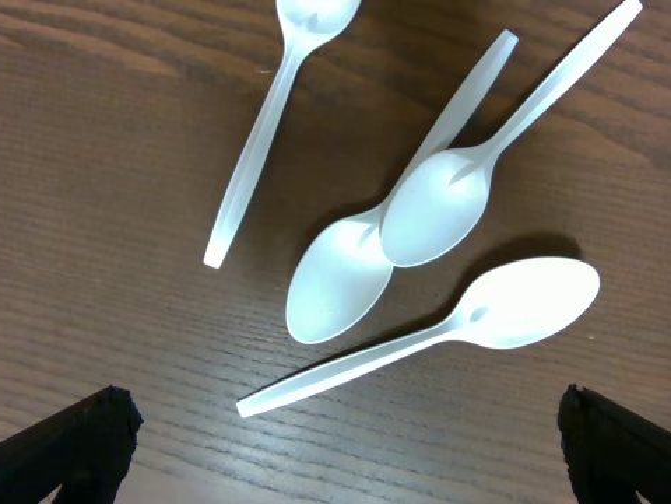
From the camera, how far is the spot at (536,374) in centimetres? 20.8 centimeters
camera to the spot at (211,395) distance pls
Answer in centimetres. 20.8 centimeters
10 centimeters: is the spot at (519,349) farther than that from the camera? Yes
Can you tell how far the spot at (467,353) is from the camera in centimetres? 20.8 centimeters
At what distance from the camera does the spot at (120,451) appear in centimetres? 9.1 centimeters
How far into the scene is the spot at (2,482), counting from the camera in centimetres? 6.1 centimeters
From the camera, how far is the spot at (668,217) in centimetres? 20.7 centimeters
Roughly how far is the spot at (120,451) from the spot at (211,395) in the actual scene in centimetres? 12.0 centimeters
